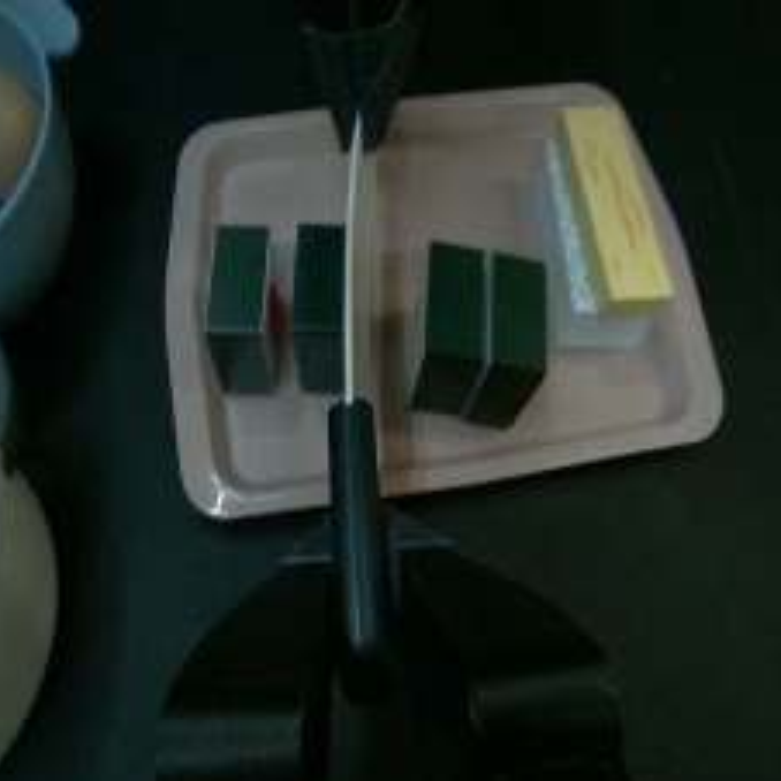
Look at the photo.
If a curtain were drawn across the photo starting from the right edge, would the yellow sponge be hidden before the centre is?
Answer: yes
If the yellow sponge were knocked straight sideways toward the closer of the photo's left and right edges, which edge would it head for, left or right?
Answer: right
